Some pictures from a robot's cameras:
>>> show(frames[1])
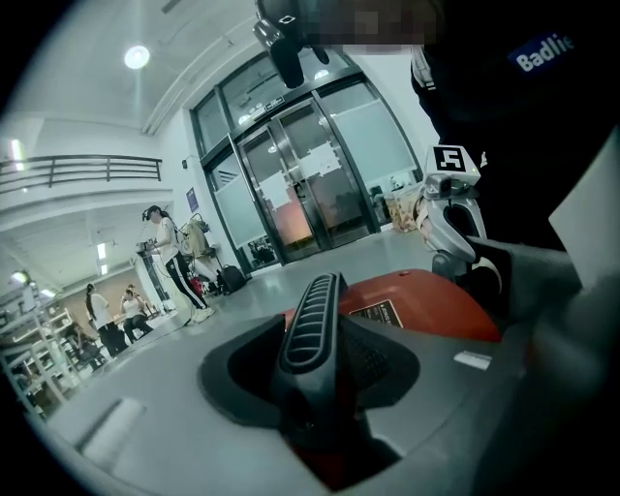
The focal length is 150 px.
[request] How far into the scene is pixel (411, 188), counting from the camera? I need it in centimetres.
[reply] 146 centimeters
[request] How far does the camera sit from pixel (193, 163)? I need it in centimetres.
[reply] 239 centimeters
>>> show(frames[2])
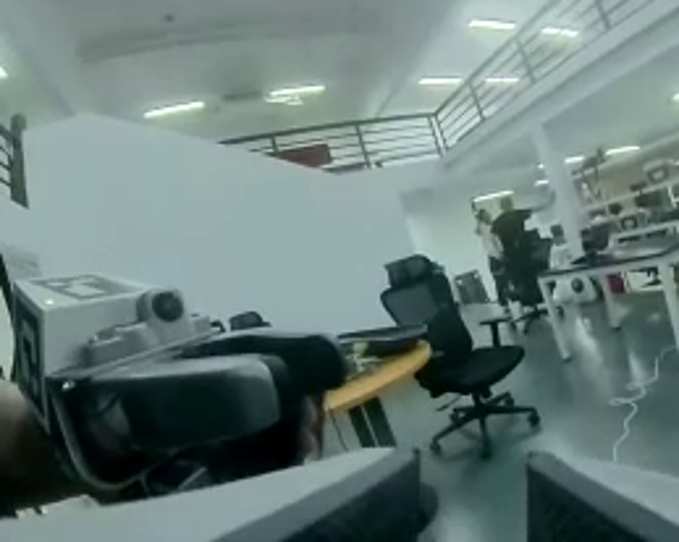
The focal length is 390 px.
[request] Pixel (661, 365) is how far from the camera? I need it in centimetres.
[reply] 191 centimeters
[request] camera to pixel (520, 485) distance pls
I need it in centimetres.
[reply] 154 centimeters
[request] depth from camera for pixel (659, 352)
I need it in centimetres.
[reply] 210 centimeters
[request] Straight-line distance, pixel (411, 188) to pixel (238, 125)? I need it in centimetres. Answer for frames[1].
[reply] 307 centimeters
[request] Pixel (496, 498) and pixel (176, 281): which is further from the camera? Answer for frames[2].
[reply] pixel (176, 281)
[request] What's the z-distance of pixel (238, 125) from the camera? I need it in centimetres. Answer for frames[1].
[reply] 216 centimeters
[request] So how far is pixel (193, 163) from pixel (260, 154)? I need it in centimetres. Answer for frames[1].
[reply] 160 centimeters
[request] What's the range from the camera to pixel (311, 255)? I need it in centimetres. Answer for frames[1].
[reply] 251 centimeters
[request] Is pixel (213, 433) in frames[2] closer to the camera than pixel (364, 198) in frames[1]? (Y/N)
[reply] Y
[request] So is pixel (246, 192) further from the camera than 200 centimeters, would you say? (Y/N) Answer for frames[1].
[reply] Y
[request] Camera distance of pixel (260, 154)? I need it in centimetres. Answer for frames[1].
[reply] 229 centimeters
